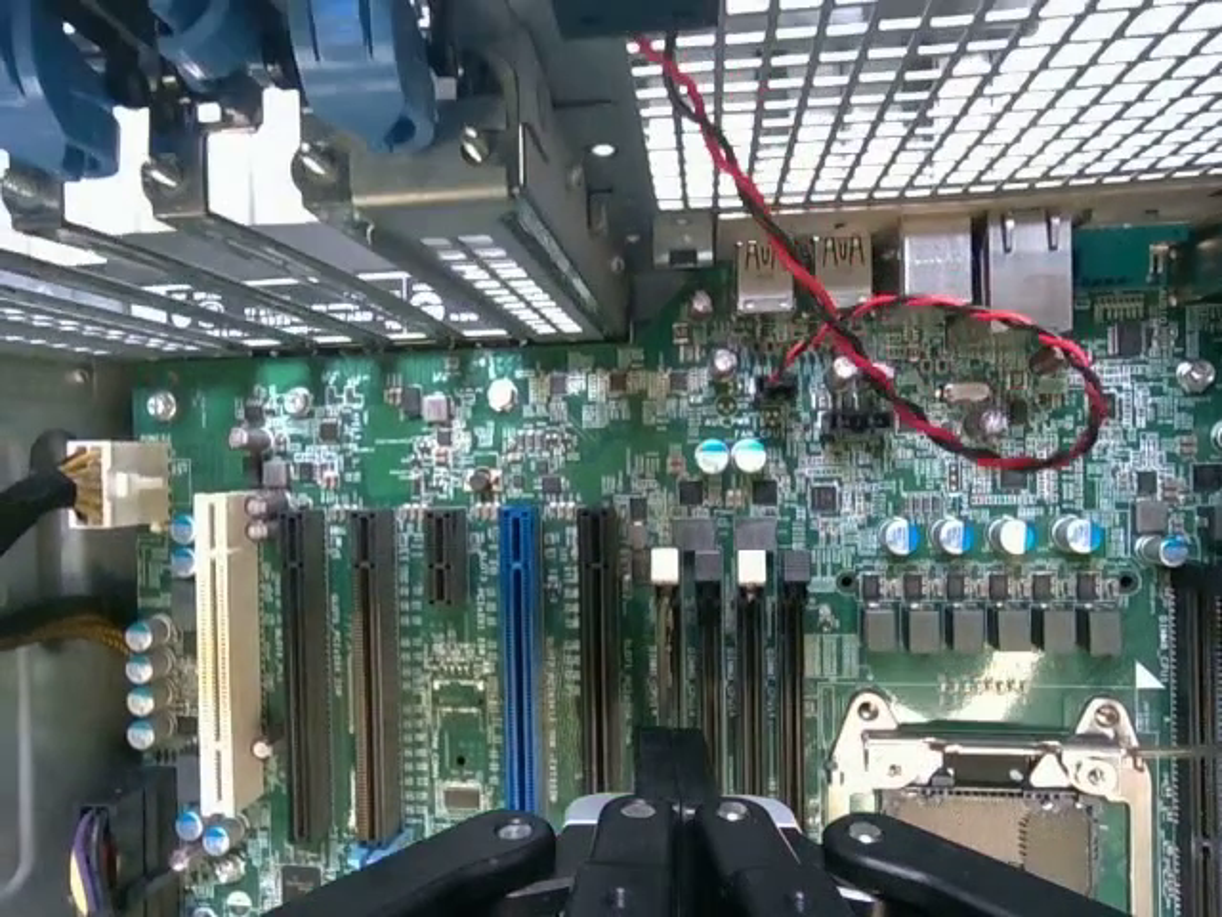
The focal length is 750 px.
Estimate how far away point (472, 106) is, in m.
0.089
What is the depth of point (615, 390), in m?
0.199
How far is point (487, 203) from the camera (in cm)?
9.2
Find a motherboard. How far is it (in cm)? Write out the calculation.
Position in the image: (440, 572)
Edges: (140, 571), (1198, 571)
Size in pixels = 1198 - 140 = 1058 px
Physical size ≈ 27.7 cm
Depth = focal length * physical size / size in pixels = 750 * 27.7 / 1058 = 19.6 cm
